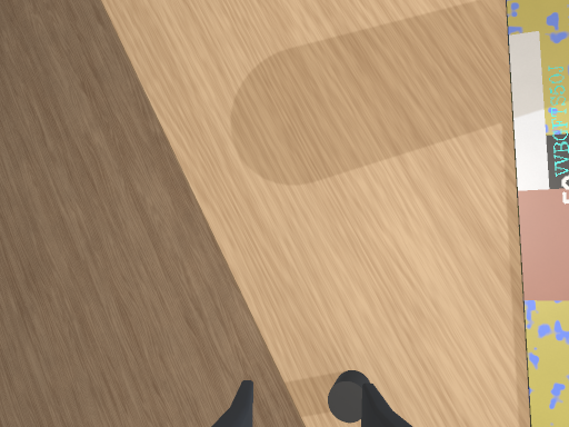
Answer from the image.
[request] Depth order question: does the cap at pixel column 347, row 396 come after the spot at pixel column 76, row 13 going away from the camera? True or false?
[reply] false
[request] How far does the spot at pixel column 7, row 378 lie from the point of view of this shot?
[reply] 106.3 cm
[request] how far between the spot at pixel column 29, row 328 and the cap at pixel column 347, row 396
[reply] 108.9 cm
[request] Which of these two is further from the camera: the spot at pixel column 328, row 65, the spot at pixel column 158, row 365?
[reply] the spot at pixel column 158, row 365
[request] Please estimate how far the spot at pixel column 65, row 397 lies from the spot at pixel column 7, row 378.
[reply] 17.8 cm
[request] From the camera, how far is the spot at pixel column 29, row 328?
[reply] 106.2 cm
[request] how far away is the spot at pixel column 5, row 281 from the camera in this shot
[reply] 109.8 cm
